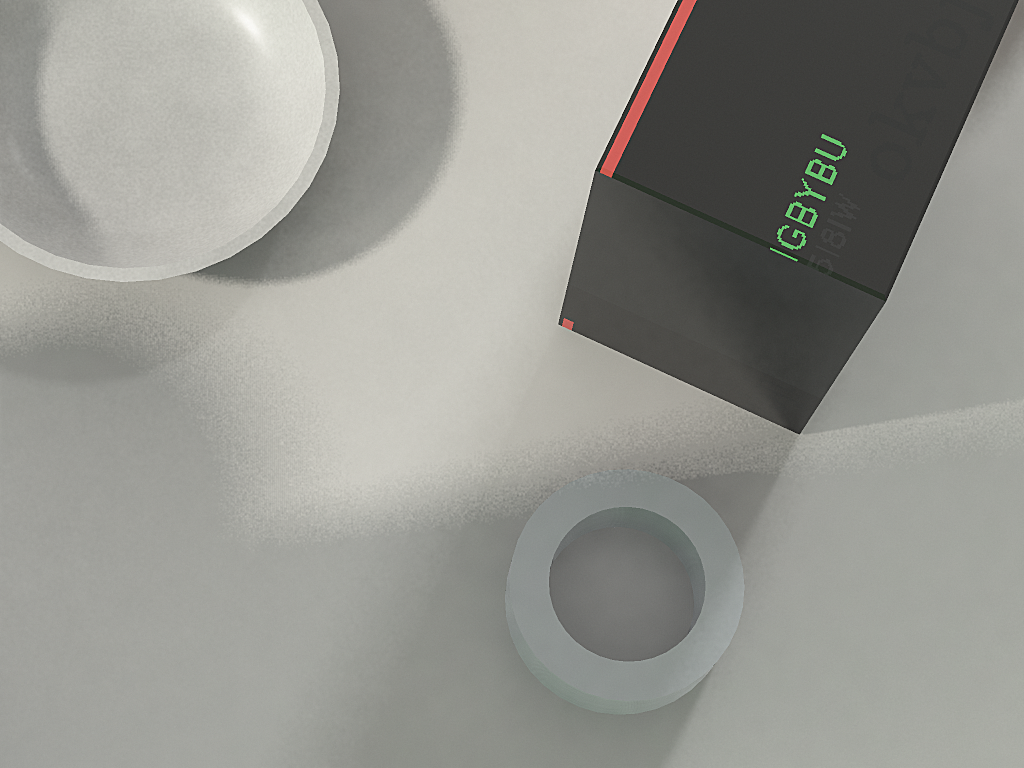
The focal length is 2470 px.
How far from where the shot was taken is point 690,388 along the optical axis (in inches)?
21.05

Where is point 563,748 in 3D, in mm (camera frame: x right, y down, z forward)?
(11, 75, 512)

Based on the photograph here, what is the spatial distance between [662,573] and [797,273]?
0.321 feet

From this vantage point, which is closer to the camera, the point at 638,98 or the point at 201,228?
the point at 638,98

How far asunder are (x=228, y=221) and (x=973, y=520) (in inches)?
6.77

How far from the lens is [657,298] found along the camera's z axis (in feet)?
1.618

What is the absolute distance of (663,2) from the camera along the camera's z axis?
1.834 ft

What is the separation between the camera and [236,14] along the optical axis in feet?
1.790

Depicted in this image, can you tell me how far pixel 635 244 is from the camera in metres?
0.471

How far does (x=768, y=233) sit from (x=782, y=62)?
0.033m

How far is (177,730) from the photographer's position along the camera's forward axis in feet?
1.669

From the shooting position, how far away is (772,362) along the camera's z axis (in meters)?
0.498

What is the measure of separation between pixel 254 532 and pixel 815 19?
161 millimetres

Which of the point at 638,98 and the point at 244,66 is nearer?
the point at 638,98

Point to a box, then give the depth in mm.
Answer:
(773, 187), 446 mm

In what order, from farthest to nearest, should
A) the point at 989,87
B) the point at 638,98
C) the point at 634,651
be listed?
the point at 989,87 > the point at 634,651 > the point at 638,98

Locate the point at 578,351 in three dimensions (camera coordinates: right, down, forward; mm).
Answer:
(14, -7, 535)

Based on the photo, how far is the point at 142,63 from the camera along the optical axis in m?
0.544
